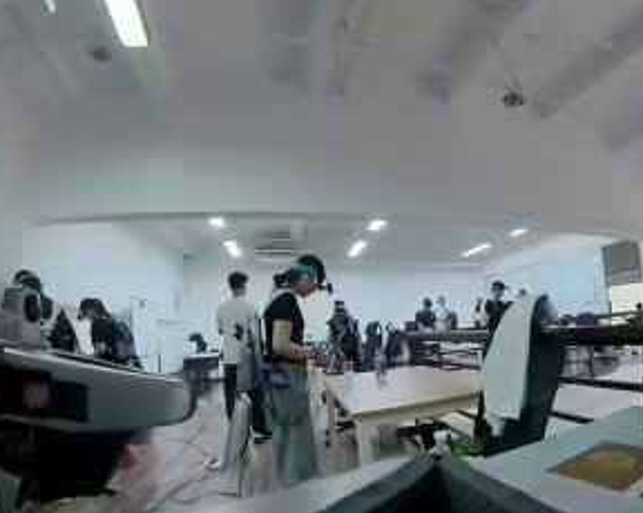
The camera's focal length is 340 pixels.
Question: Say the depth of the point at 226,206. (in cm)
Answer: 314.7 cm

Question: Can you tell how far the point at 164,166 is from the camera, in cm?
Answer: 319.6 cm

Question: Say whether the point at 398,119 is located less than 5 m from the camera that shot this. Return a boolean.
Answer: true

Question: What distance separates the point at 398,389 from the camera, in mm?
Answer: 1601 mm

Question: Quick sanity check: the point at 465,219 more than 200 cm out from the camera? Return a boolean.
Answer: true

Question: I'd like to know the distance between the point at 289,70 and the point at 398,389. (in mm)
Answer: 3100 mm

